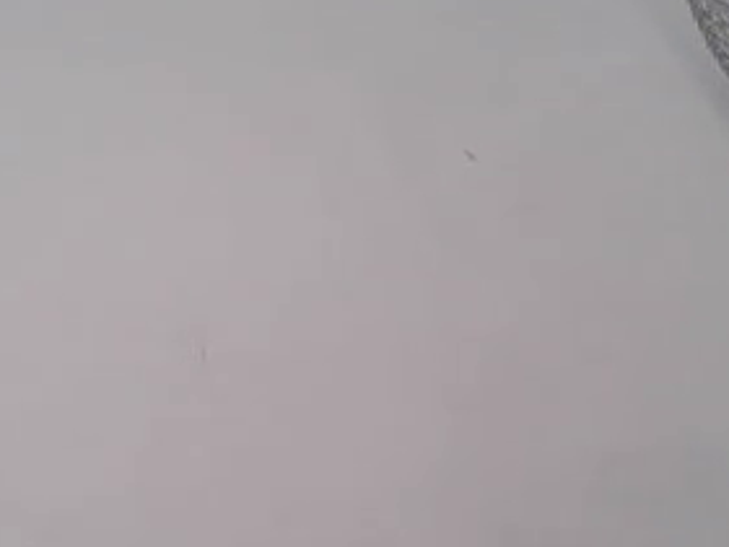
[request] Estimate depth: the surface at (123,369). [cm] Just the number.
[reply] 33.3
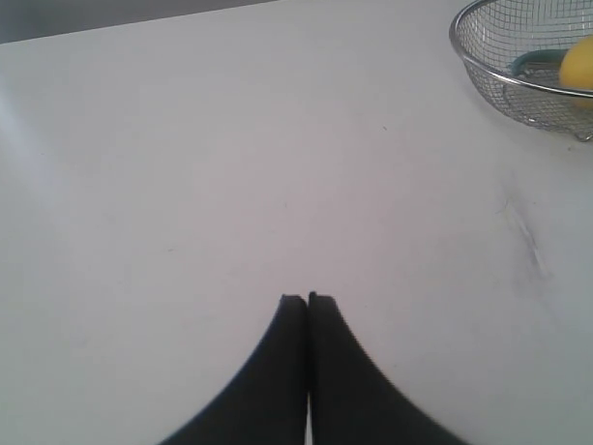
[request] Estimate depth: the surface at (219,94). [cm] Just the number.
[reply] 46.9
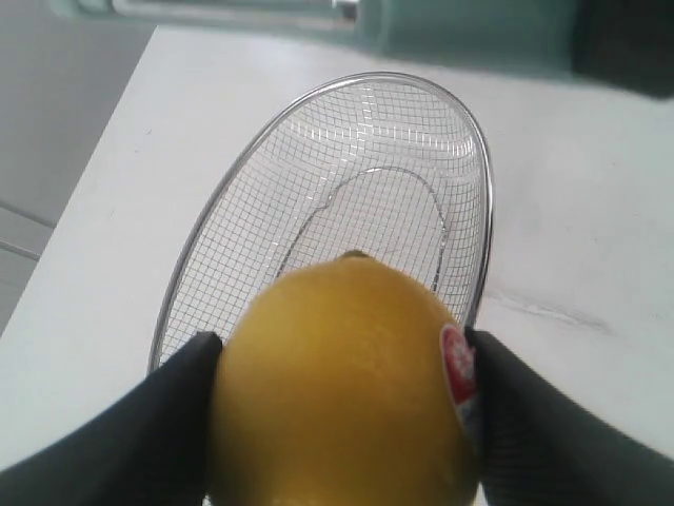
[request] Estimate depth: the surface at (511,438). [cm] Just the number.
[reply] 8.7
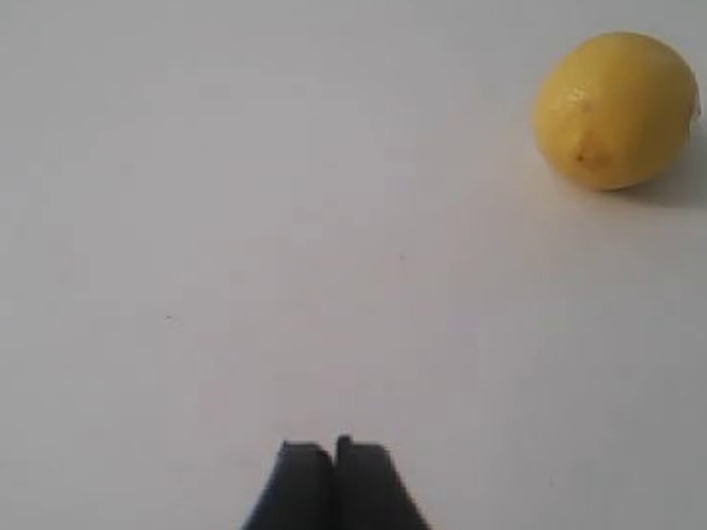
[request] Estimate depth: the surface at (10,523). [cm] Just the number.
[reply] 26.2
